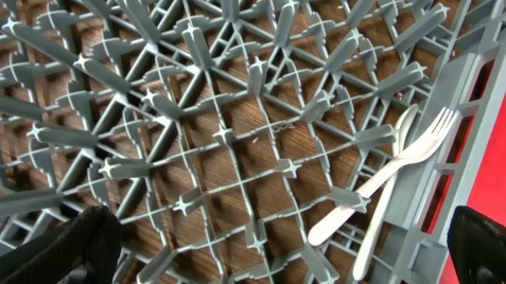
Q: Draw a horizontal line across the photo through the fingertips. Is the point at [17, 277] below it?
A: yes
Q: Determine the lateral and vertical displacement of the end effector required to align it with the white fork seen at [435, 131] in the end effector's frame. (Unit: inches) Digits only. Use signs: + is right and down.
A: [5, 3]
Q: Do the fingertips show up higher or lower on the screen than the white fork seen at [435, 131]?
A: lower
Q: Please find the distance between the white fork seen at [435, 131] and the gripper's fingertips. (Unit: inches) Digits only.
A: 9
